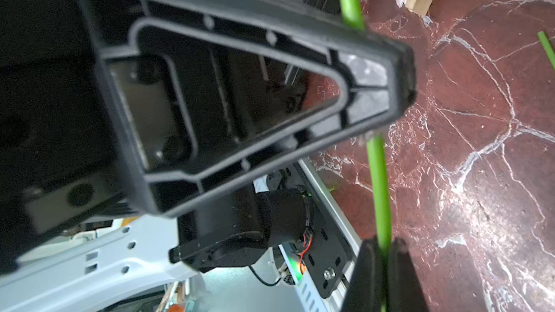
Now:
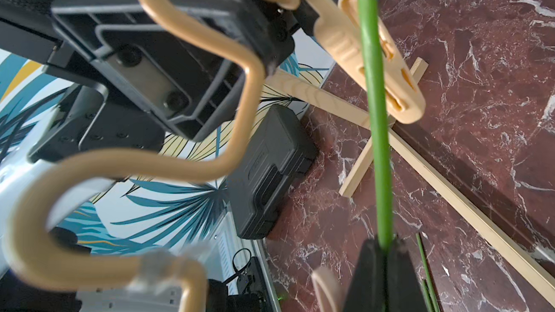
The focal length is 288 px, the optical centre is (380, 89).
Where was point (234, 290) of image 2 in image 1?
[263, 188]
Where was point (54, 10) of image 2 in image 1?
moved
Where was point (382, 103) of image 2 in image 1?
moved
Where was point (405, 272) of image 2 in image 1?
on the gripper
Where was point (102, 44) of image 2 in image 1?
moved
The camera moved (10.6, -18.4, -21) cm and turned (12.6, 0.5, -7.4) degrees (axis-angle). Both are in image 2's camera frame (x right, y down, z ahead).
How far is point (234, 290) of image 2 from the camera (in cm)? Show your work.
Same point in image 1: (263, 188)
Lens distortion: small, but non-square pixels can throw off triangulation
Depth by eye ≈ 62.7 cm
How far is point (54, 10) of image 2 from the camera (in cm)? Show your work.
Same point in image 1: it moved, so can't triangulate
Depth by eye ≈ 9.9 cm
